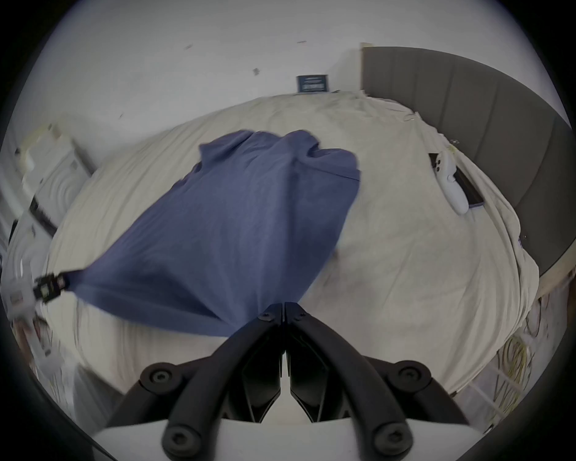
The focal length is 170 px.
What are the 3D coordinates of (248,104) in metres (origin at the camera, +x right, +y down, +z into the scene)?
(-0.201, -0.642, 0.726)

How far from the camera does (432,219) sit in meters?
0.22

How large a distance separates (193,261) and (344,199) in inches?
9.05

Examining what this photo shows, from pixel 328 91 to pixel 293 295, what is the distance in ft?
3.70

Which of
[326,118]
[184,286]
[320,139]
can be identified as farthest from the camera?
[326,118]

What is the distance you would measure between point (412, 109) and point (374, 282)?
66.8 centimetres

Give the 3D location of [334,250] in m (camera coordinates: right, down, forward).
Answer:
(0.057, 0.025, 0.211)

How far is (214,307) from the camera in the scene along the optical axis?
0.18m

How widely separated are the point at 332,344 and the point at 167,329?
0.22m

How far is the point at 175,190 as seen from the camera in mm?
311

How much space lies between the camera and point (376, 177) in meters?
0.28

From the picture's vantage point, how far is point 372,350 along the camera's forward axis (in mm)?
141

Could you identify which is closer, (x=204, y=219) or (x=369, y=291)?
(x=369, y=291)

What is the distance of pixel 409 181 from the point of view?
266 millimetres

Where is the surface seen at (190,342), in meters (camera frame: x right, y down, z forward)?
(-0.118, 0.138, 0.163)

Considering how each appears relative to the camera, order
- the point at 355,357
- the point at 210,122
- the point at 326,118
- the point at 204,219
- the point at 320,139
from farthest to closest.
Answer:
the point at 210,122
the point at 326,118
the point at 320,139
the point at 204,219
the point at 355,357

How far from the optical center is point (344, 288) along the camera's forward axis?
0.19 meters

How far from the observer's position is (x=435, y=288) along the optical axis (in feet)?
0.53

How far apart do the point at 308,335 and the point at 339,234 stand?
6.41 inches

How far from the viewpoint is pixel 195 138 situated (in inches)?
19.63

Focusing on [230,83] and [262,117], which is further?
[230,83]

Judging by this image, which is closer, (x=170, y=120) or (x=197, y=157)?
(x=197, y=157)

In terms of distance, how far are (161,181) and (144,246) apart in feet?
0.68
